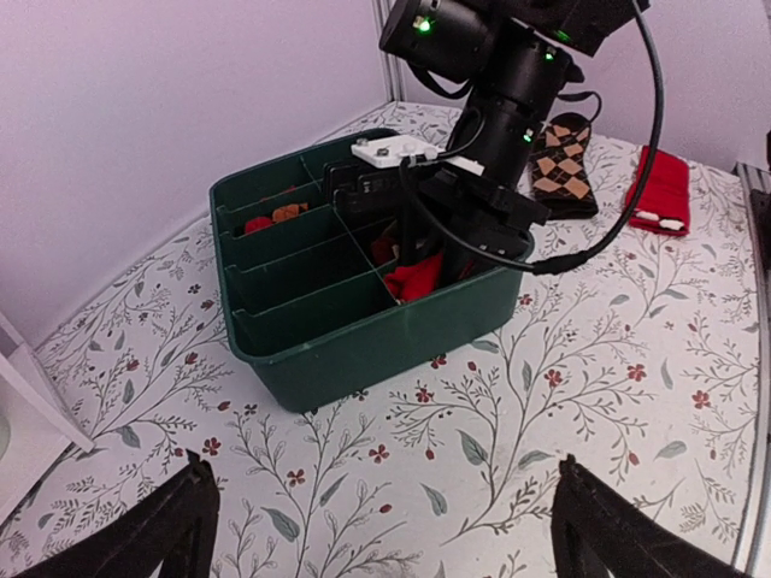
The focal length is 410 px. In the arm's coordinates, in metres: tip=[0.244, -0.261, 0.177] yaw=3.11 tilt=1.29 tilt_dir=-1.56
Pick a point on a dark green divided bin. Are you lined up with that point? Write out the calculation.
Dark green divided bin: pixel (362, 343)
Going straight down, the gripper lands at: (417, 576)
Gap right in the picture ≈ -0.028 m
Gap up in the picture ≈ 0.141 m
Picture right, in the arm's axes = (cos(yaw), sin(yaw)) = (cos(3.11), sin(3.11)) = (-1.000, 0.032)
Picture up, in the arm's axes = (-sin(yaw), cos(yaw)) = (-0.032, -1.000)
Move = gap right * picture right + gap up * picture up = -0.028 * (-1.000, 0.032) + 0.141 * (-0.032, -1.000) = (0.023, -0.142) m
Target = tip + move = (0.244, -0.261) + (0.023, -0.142) = (0.267, -0.403) m
Distance to move = sqrt(0.023^2 + (-0.142)^2) = 0.144 m
Lined up (within 0.02 m)? 0.144 >= 0.02, so no
